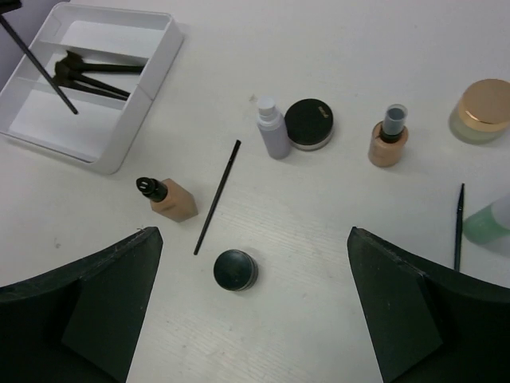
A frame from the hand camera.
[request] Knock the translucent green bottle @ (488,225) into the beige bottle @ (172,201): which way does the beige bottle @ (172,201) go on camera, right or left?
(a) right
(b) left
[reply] b
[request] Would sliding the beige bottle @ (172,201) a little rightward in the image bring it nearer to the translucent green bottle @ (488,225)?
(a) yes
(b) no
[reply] a
